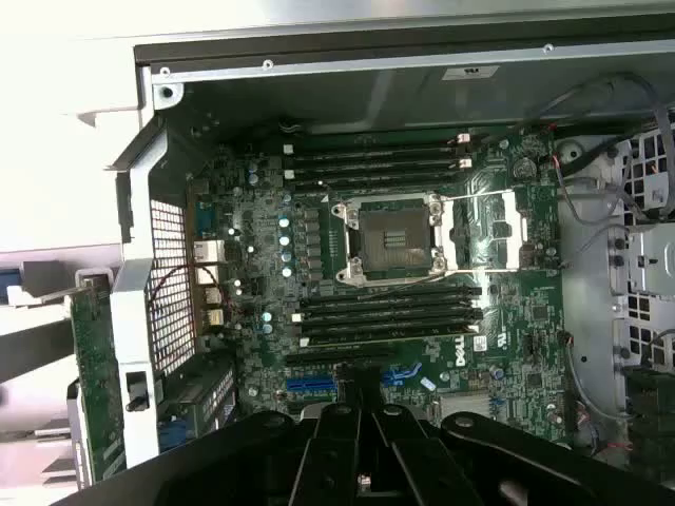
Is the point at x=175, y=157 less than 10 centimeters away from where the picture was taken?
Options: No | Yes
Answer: No
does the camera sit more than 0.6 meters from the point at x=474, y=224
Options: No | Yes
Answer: No
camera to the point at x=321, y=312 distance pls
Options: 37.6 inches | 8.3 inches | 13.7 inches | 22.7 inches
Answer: 13.7 inches
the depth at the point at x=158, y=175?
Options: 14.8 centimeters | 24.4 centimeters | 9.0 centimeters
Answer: 24.4 centimeters
